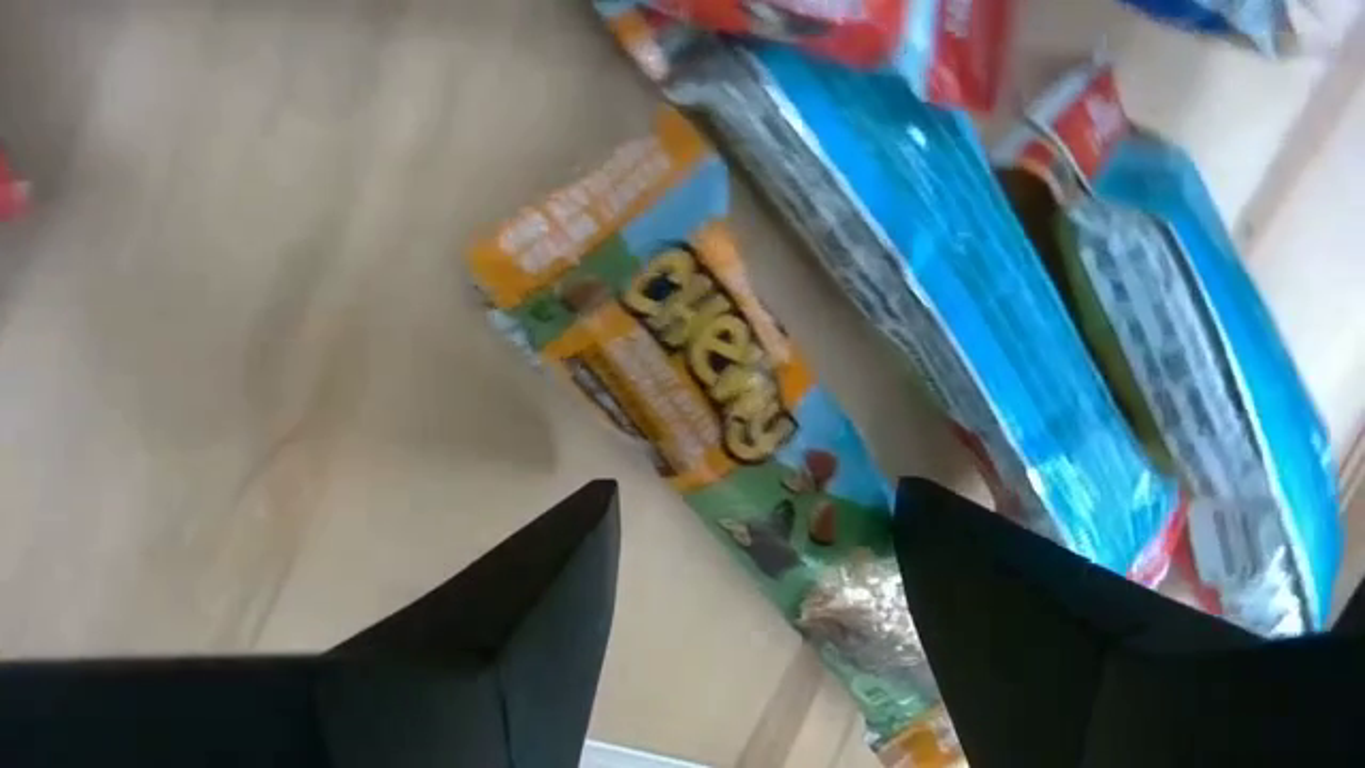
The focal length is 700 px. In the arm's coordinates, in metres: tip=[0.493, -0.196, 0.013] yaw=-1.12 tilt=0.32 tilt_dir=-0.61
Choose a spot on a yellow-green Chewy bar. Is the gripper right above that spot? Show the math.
Yellow-green Chewy bar: at (715, 427)
Spot straight below the gripper: (757, 503)
Gap right in the picture ≈ -0.007 m
Gap up in the picture ≈ 0.013 m
Picture right, in the arm's axes = (cos(yaw), sin(yaw)) = (cos(-1.12), sin(-1.12)) = (0.436, -0.900)
Picture up, in the arm's axes = (-sin(yaw), cos(yaw)) = (0.900, 0.436)
Move = gap right × picture right + gap up × picture up = -0.007 × (0.436, -0.900) + 0.013 × (0.900, 0.436) = (0.009, 0.012) m
New position = tip + move = (0.493, -0.196) + (0.009, 0.012) = (0.502, -0.184) m
Length of the move = √(0.009² + 0.012²) = 0.015 m
Lined up (within 0.02 m)? 0.015 < 0.02, so yes
